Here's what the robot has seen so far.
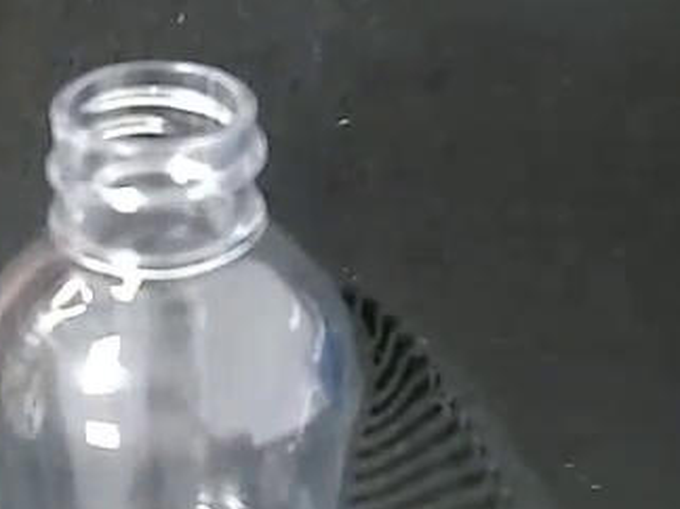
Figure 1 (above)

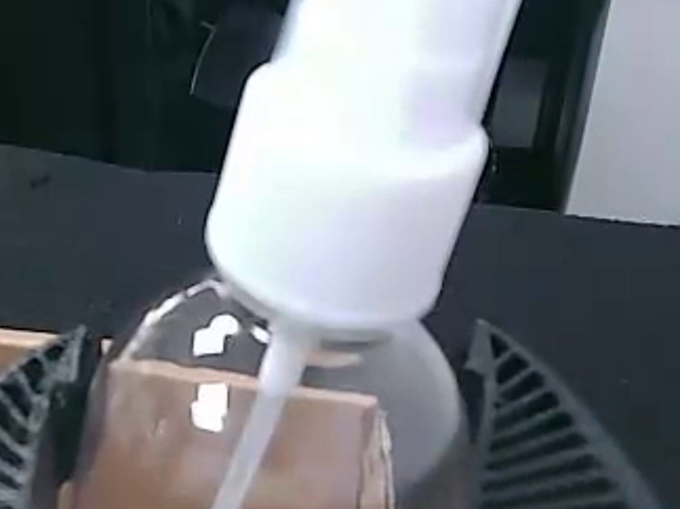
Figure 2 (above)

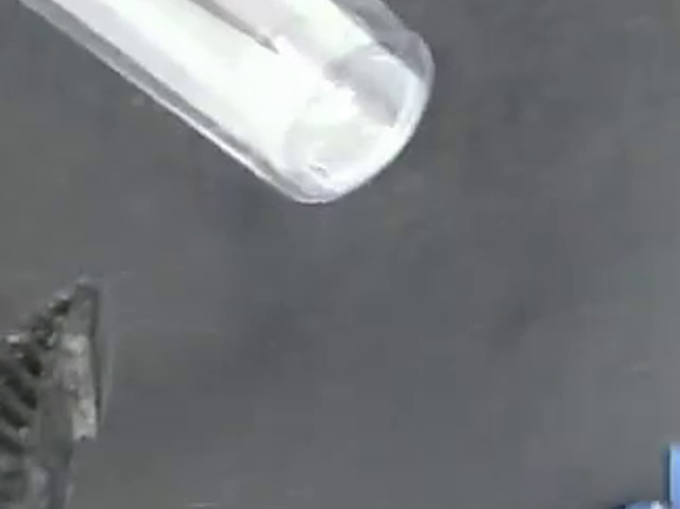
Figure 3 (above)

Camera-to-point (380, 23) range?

22.1 cm

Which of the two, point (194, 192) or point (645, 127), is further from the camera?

Point (645, 127)

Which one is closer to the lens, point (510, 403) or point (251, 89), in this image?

Point (251, 89)

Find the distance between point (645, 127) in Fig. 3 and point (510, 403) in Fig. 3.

9.7 cm

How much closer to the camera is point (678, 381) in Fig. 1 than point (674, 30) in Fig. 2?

128.3 cm

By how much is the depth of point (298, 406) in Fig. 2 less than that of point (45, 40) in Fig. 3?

9.0 cm

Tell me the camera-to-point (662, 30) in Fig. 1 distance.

21.1 cm

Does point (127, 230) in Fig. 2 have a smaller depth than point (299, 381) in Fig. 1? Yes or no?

No

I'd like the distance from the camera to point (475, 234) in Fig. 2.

32.8 cm

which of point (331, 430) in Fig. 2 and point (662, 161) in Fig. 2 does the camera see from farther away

Point (662, 161) in Fig. 2

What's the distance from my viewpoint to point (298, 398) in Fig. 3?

28.6 cm

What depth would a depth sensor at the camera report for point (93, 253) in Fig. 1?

10.9 cm

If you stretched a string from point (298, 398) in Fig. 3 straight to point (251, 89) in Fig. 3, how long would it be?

10.7 cm

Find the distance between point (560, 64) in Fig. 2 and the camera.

159.3 cm

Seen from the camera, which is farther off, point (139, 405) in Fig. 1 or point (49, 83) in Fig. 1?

Point (49, 83) in Fig. 1

